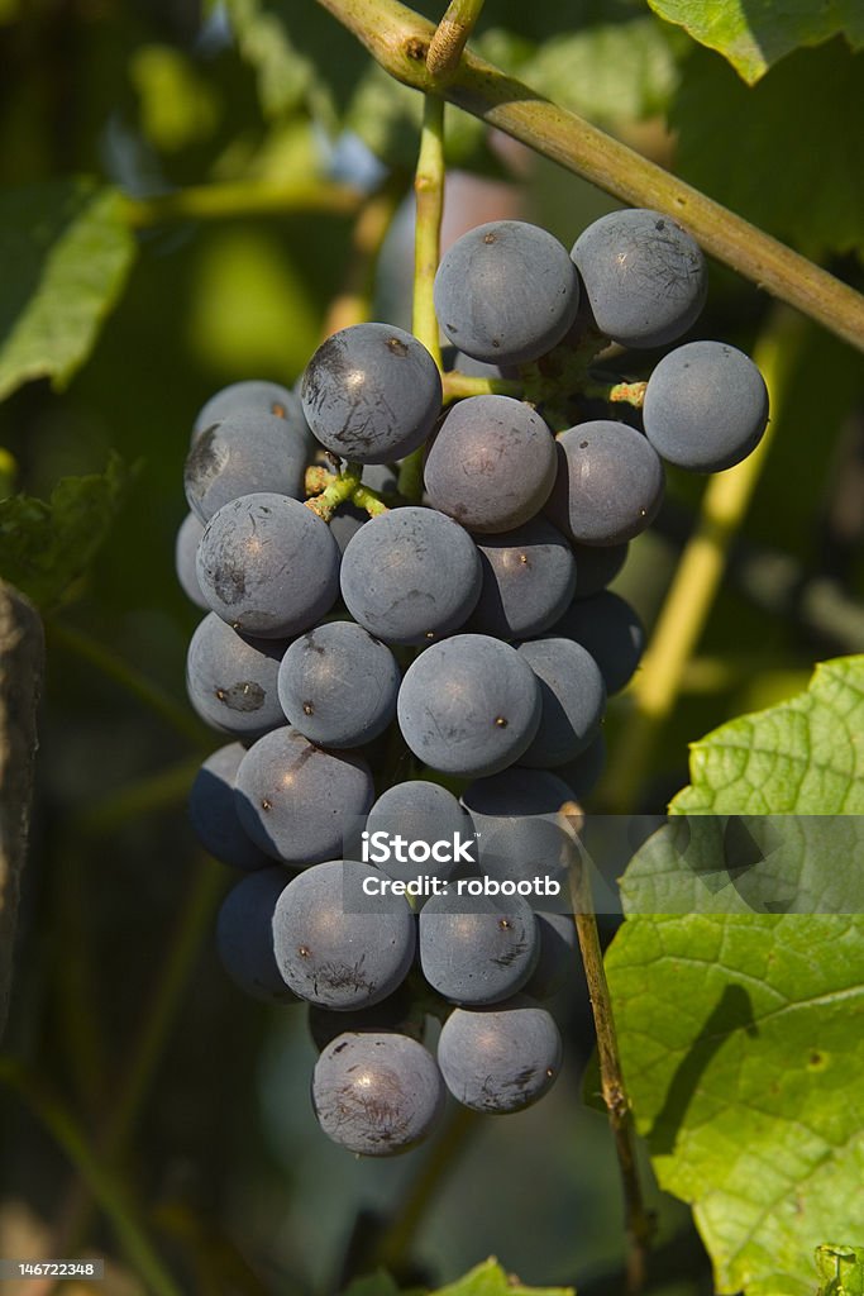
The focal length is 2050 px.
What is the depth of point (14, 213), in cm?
32.5
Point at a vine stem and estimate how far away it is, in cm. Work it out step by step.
Location: (697, 580)
Edges: (615, 809), (795, 319)
Size in pixels = √((795 - 615)² + (809 - 319)²) = 522 px
Physical size ≈ 8.0 cm
Distance from the camera = focal length · physical size / size in pixels = 2050 · 8.0 / 522 = 31.4 cm
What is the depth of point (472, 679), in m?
0.226
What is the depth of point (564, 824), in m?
0.235
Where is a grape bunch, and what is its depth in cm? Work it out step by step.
Location: (435, 651)
Edges: (332, 1137), (533, 229)
Size in pixels = √((533 - 332)² + (1137 - 229)²) = 930 px
Physical size ≈ 10.6 cm
Distance from the camera = focal length · physical size / size in pixels = 2050 · 10.6 / 930 = 23.4 cm
